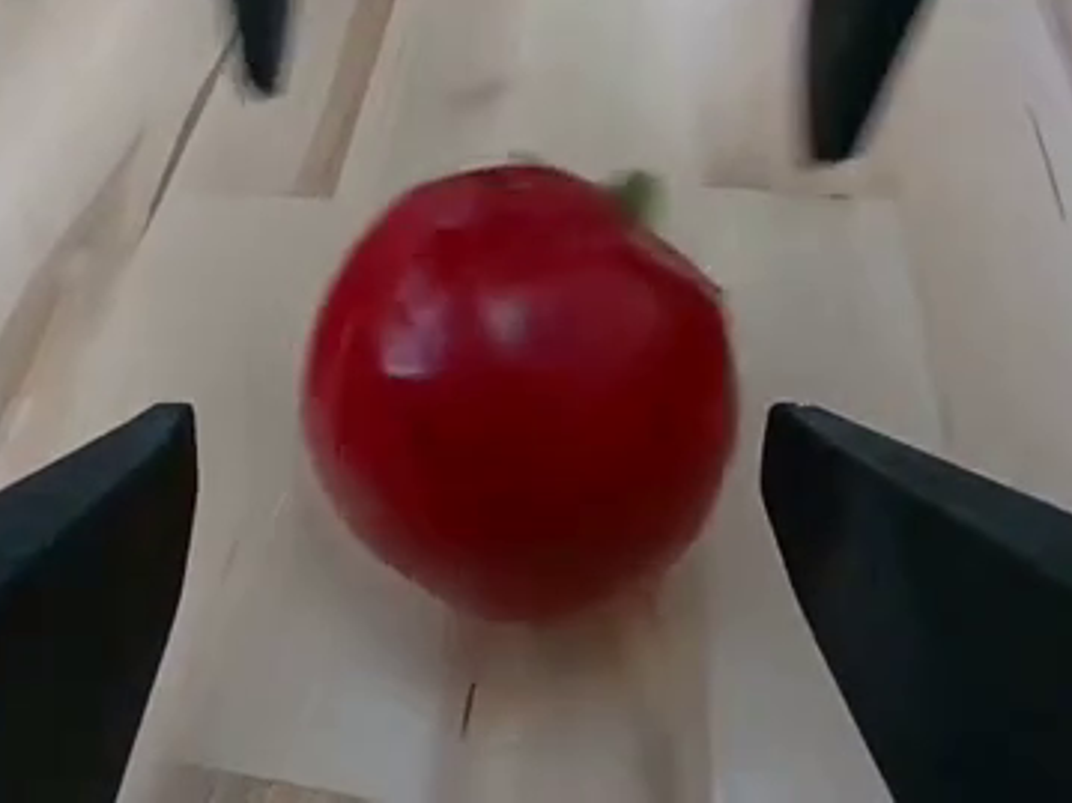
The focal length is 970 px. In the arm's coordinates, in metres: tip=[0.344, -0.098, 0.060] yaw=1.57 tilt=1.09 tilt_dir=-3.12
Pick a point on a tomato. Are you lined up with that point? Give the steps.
Tomato: pixel (518, 380)
Where the gripper would land if lowered vertically: (483, 529)
Error right in the image ≈ 0.005 m
Error up in the image ≈ 0.012 m
Image right, in the arm's axes = (cos(yaw), sin(yaw)) = (cos(1.57), sin(1.57)) = (0.001, 1.000)
Image up, in the arm's axes = (-sin(yaw), cos(yaw)) = (-1.000, 0.001)
Move = error right * image right + error up * image up = 0.005 * (0.001, 1.000) + 0.012 * (-1.000, 0.001) = (-0.012, 0.005) m
Goal = tip + move = (0.344, -0.098) + (-0.012, 0.005) = (0.332, -0.093) m
Distance to move = sqrt((-0.012)^2 + 0.005^2) = 0.013 m
Lined up (within 0.02 m)? 0.013 < 0.02, so yes
